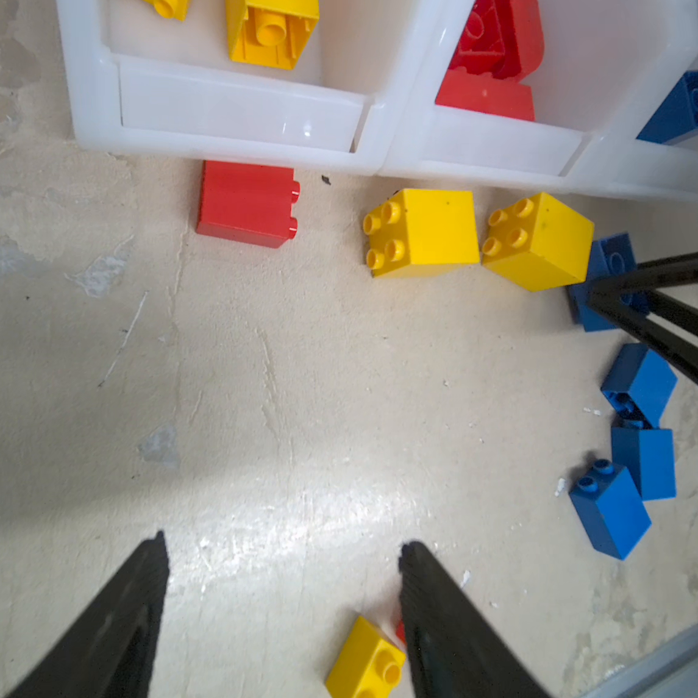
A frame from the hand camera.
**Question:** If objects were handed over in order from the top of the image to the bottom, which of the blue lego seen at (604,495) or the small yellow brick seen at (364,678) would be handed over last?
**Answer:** The small yellow brick.

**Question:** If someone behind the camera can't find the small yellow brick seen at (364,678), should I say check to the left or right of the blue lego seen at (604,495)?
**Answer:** Left.

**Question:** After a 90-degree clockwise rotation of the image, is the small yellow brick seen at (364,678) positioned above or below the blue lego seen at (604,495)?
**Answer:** Above.

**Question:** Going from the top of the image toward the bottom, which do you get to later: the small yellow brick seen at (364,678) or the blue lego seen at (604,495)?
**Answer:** The small yellow brick.

